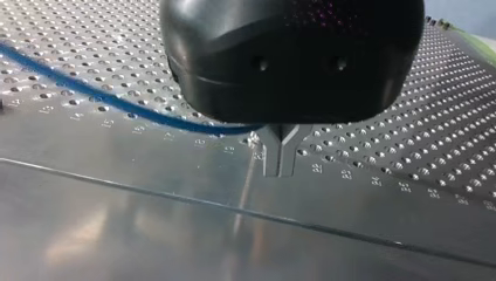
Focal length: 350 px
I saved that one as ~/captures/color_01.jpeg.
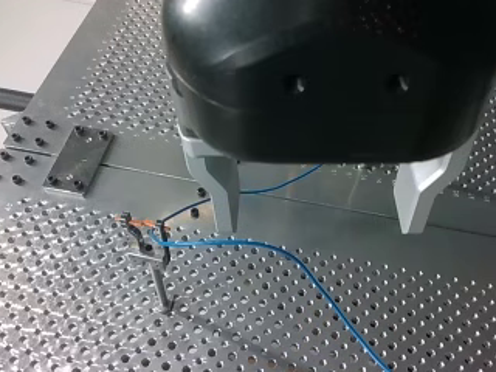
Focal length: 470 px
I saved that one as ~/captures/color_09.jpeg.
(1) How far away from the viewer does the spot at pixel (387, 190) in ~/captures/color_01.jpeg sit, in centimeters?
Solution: About 23.2cm
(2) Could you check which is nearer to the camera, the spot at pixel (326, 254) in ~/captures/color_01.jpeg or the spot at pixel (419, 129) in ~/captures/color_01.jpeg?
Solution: The spot at pixel (326, 254) in ~/captures/color_01.jpeg
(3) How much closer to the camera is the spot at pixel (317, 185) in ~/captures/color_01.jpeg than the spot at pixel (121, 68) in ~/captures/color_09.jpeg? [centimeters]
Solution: 47.7cm
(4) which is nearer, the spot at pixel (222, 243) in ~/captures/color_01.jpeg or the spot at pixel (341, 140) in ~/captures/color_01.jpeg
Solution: The spot at pixel (222, 243) in ~/captures/color_01.jpeg
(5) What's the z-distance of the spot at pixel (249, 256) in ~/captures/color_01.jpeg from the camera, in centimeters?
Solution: About 16.6cm
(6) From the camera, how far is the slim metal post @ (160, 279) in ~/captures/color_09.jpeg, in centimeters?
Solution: About 44.5cm
